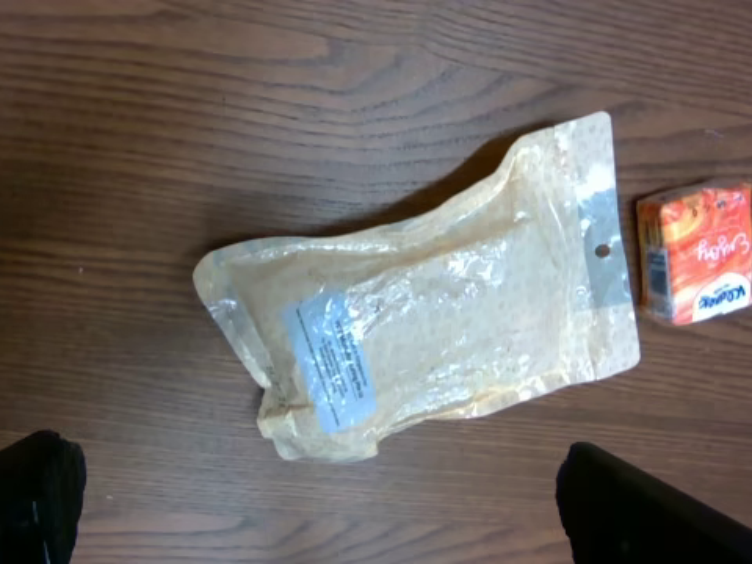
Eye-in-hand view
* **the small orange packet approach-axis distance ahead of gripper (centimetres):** 19.7
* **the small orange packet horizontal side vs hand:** right
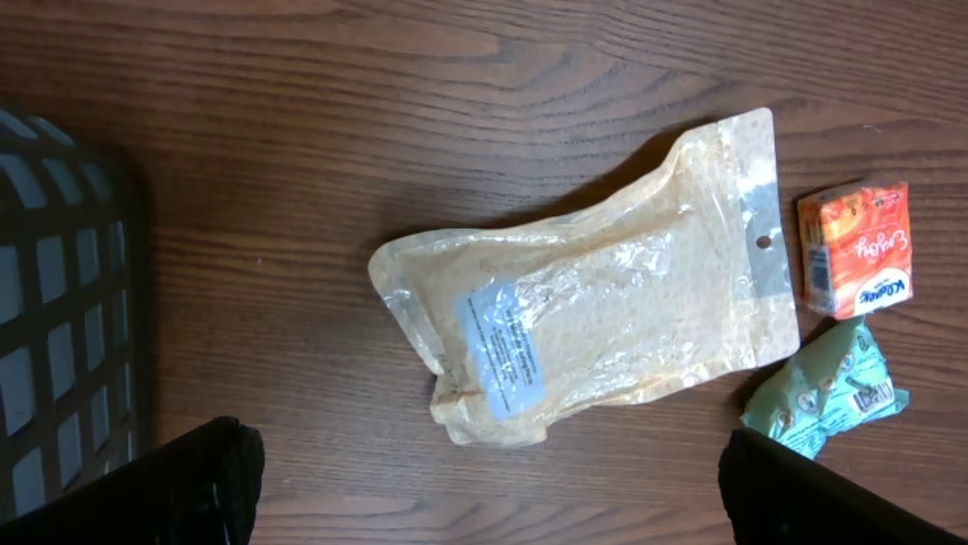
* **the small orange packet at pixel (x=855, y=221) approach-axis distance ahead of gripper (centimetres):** 19.5
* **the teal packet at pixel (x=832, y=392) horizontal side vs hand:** right
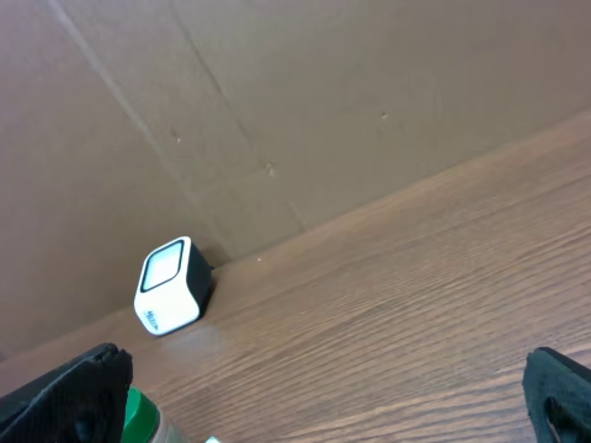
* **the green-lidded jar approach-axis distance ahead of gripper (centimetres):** 13.9
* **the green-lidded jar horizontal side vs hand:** left
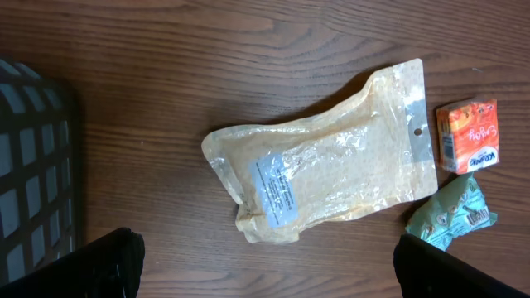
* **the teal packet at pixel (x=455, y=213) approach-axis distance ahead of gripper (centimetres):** 16.6
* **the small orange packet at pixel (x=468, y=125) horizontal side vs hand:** right
